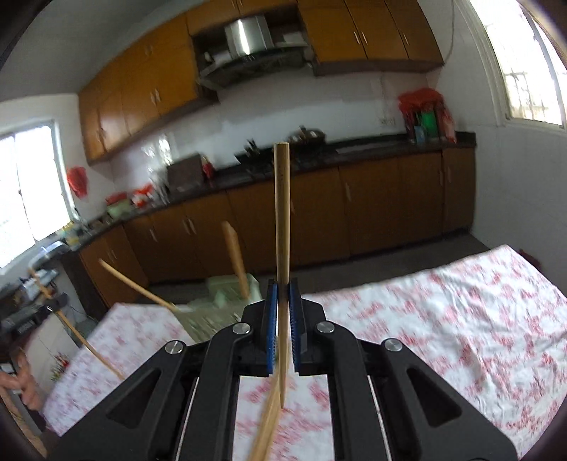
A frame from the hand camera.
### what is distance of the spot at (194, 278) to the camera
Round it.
1.8 m

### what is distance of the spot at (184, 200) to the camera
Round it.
1.5 m

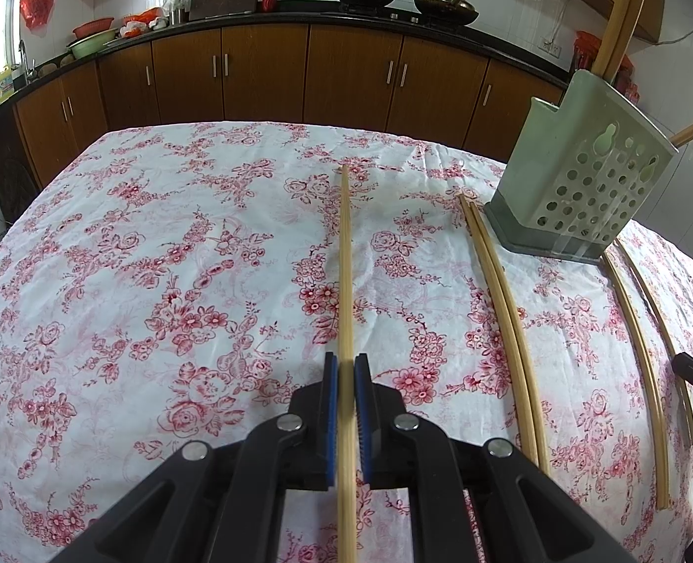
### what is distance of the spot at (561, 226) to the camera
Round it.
0.2 m

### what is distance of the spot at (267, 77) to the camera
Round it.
1.1 m

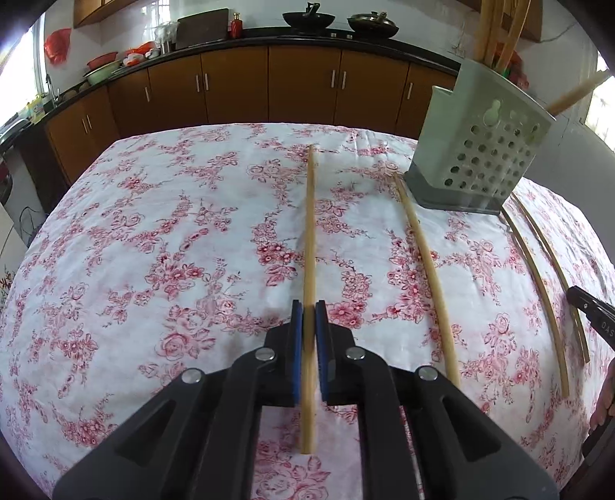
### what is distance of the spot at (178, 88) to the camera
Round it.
1.0 m

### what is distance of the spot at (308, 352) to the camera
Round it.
0.1 m

